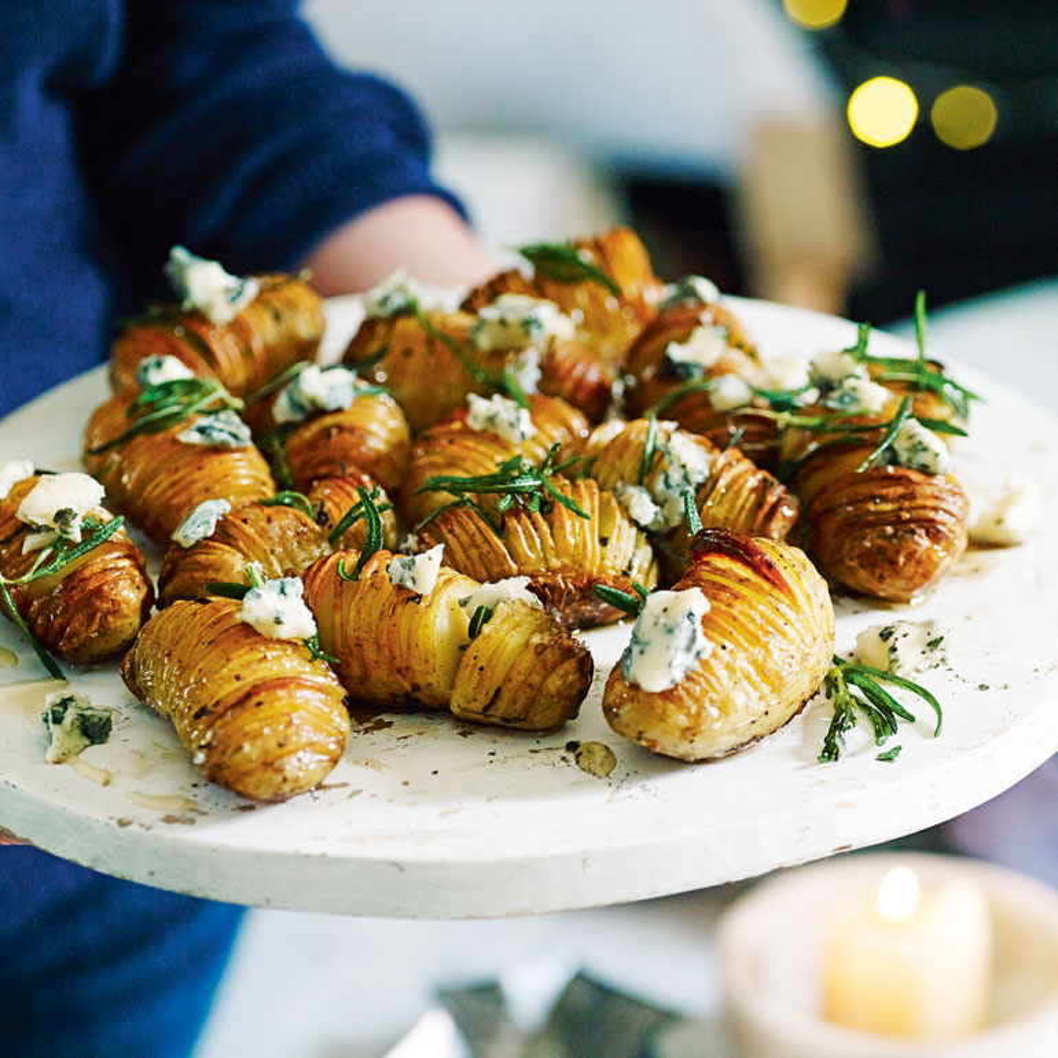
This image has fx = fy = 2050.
**Question:** How far away from the viewer does the surface at (x=179, y=838) sit, in centimeters? Digits only.
**Answer:** 47

**Question:** Does the hasselback potato seen at (x=443, y=647) appear closer to the camera than the lit candle seen at (x=910, y=959) in this picture? (yes/no)
**Answer:** yes

**Question:** How far is the surface at (x=179, y=838) from the hasselback potato seen at (x=443, y=647), in centimeters? Digits only.
**Answer:** 8

**Question:** Tell me which of the rosemary sprig seen at (x=513, y=484) and the surface at (x=408, y=202) is more distant from the lens.
**Answer:** surface at (x=408, y=202)

